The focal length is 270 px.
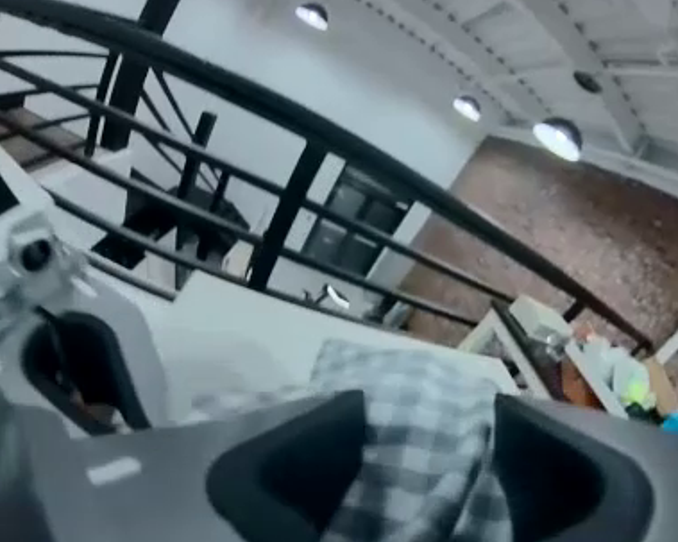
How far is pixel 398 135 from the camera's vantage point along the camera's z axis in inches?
211.92

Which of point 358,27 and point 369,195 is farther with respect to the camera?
point 369,195

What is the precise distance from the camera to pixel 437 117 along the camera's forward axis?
16.634 ft

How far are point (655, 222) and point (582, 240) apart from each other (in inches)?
35.95

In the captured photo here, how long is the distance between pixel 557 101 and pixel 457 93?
2489 mm

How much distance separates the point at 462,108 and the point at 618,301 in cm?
401.5

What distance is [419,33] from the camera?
3.95 m

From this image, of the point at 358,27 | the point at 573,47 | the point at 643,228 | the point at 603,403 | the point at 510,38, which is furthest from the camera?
the point at 358,27

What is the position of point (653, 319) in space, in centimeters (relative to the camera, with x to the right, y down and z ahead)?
(276.0, 48.6, 134.9)

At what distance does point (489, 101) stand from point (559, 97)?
2439 millimetres

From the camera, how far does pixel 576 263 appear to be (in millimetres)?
2354

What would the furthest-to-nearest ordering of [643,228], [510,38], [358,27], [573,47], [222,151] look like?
[222,151] → [358,27] → [510,38] → [643,228] → [573,47]

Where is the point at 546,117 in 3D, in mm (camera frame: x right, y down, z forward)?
(3351, -2710, 3285)

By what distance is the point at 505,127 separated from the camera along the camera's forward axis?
14.488 ft

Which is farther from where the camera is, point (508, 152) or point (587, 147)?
point (508, 152)

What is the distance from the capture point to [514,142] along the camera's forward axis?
13.914ft

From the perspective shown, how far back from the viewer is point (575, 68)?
1.52 metres

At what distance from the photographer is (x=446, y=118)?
5.07 meters

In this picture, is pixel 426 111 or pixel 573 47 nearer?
pixel 573 47

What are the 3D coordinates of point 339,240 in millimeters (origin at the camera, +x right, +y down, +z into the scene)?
(-13, -728, 6570)

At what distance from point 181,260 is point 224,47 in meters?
6.15

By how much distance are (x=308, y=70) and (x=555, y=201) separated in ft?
17.03

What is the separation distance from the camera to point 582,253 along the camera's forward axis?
232.1cm
